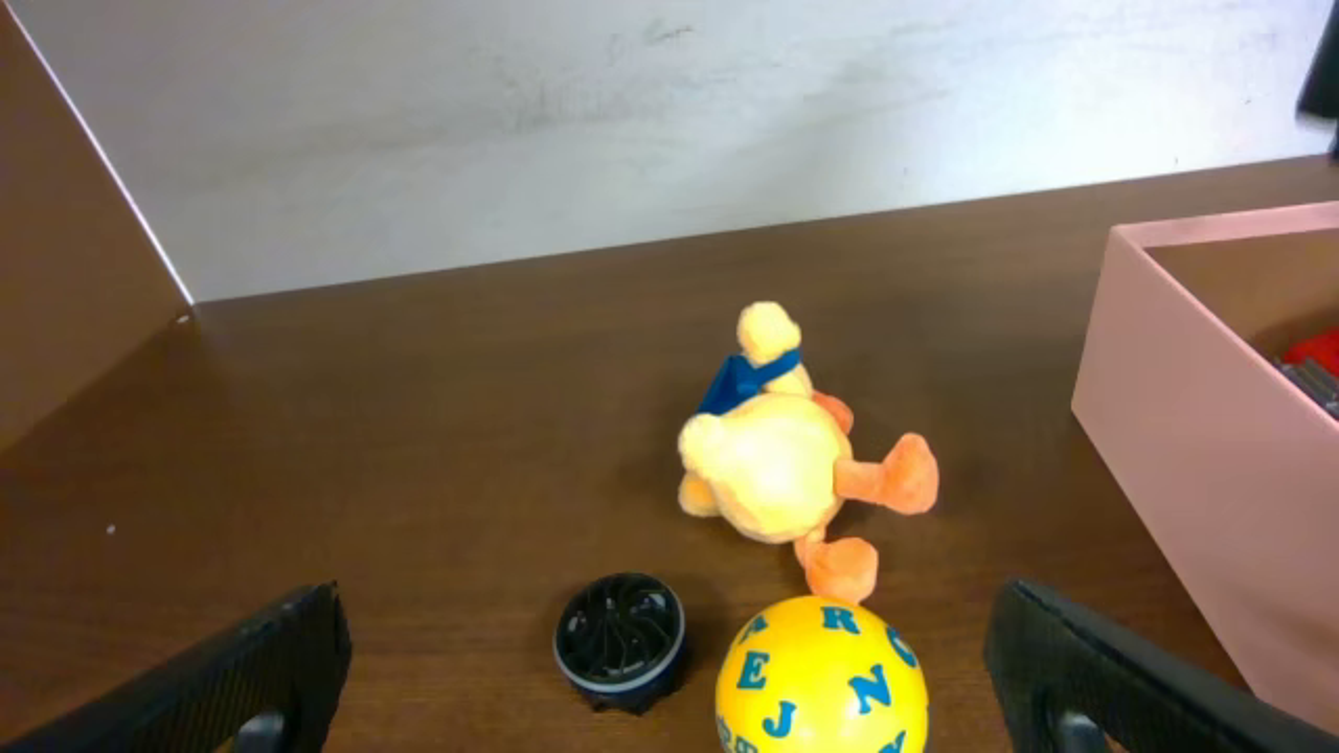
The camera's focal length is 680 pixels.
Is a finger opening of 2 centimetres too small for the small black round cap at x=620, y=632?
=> Yep.
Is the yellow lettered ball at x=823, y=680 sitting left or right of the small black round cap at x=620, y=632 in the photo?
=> Right.
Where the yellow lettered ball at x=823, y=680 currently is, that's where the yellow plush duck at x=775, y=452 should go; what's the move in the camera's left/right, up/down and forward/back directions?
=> 0.3 centimetres to the right / 6.1 centimetres down / 8.1 centimetres back.
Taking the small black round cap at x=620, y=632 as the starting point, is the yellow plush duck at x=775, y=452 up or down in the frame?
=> Up.
